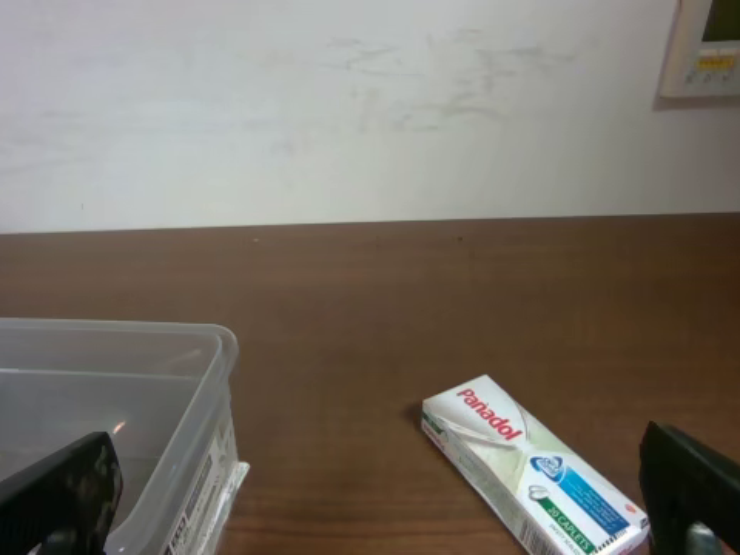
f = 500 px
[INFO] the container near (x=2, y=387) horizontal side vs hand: left
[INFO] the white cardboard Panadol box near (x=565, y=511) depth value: 0.237 meters
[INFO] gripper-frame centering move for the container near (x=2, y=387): left: 0.210 meters / down: 0.109 meters
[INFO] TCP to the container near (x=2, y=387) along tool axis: 0.163 meters
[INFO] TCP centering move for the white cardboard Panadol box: right: 0.097 meters / down: 0.129 meters
